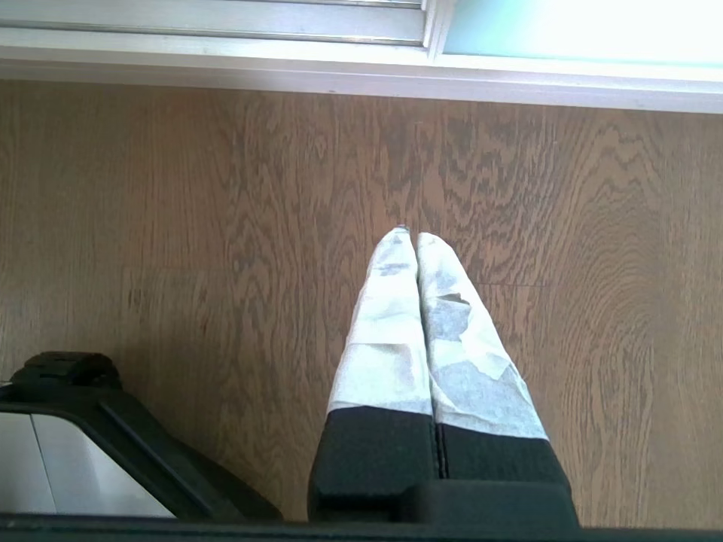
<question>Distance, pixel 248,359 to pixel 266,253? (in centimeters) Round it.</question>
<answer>13</answer>
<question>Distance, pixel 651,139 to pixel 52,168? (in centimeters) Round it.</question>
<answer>72</answer>
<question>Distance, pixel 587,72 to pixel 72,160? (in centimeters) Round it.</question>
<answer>60</answer>
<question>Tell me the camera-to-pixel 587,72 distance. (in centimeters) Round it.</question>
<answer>51</answer>
